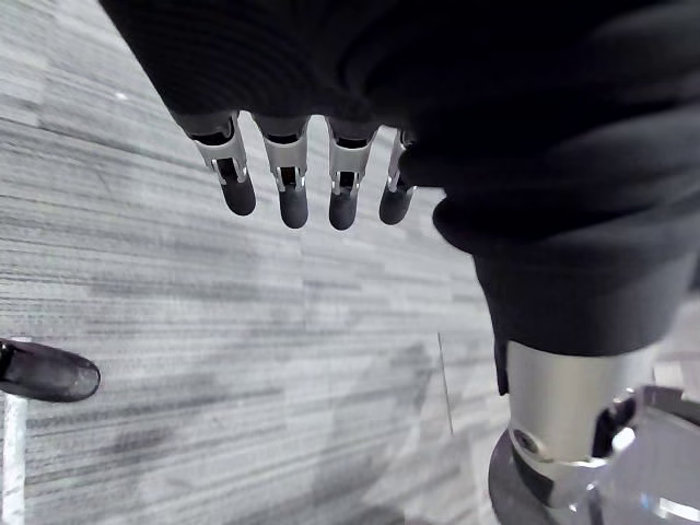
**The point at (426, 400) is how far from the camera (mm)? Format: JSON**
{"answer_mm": 860}

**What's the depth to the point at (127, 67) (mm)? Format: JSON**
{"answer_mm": 574}

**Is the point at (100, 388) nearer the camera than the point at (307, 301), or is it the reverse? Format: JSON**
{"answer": "point at (100, 388)"}

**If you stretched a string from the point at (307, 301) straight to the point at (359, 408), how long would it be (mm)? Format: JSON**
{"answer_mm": 263}

